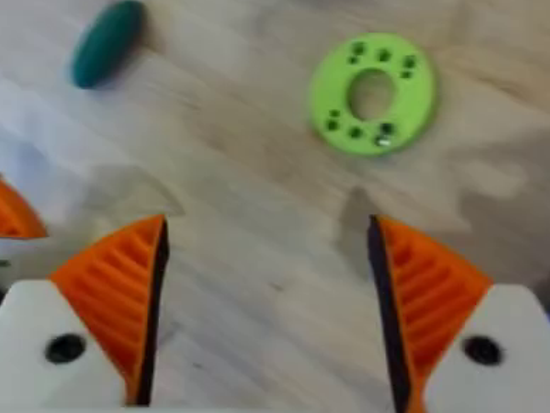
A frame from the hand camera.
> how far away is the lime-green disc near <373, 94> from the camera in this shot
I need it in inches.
15.4
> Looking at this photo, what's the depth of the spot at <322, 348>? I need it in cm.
42.5
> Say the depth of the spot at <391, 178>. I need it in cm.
39.5
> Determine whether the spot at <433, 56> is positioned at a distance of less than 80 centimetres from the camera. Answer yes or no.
yes
